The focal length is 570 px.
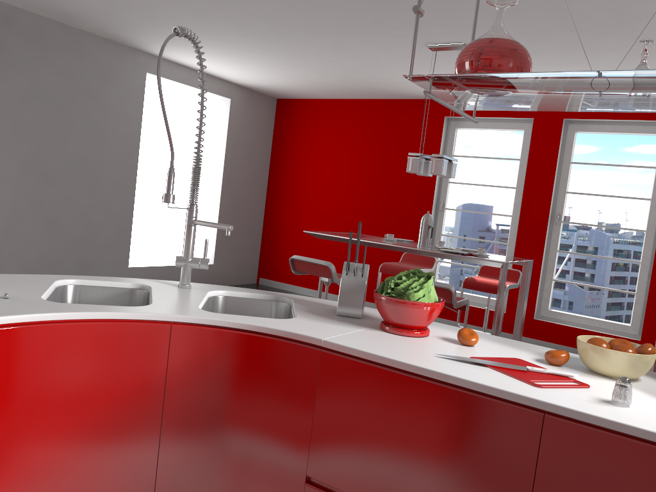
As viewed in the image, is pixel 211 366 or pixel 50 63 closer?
pixel 211 366

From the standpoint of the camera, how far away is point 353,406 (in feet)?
5.02

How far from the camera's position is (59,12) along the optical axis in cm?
488

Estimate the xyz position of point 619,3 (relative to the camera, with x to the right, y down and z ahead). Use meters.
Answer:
(1.69, -1.40, 3.29)

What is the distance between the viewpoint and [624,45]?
3986mm

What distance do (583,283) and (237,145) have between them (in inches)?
174

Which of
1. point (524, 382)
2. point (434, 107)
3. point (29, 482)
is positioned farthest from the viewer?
point (434, 107)

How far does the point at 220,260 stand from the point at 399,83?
3.19 m

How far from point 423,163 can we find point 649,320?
2829 millimetres

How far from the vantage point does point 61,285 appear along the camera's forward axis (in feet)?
6.54

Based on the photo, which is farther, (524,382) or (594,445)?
(524,382)

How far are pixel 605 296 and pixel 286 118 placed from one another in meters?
4.54

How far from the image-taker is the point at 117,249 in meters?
6.05

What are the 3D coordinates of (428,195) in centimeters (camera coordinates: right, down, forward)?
(117, -59, 665)

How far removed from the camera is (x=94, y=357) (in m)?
1.60

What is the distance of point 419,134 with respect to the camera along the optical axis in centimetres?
672

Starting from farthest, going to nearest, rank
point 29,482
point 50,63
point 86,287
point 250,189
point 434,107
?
1. point 250,189
2. point 434,107
3. point 50,63
4. point 86,287
5. point 29,482

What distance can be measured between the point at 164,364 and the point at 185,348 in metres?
0.07

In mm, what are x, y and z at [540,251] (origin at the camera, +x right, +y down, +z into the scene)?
(2231, 57, 5967)

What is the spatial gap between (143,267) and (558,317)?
4535 millimetres

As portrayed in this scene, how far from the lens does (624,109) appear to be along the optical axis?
5.32 feet

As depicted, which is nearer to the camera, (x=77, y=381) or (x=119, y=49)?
(x=77, y=381)

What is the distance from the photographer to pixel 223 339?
66.1 inches
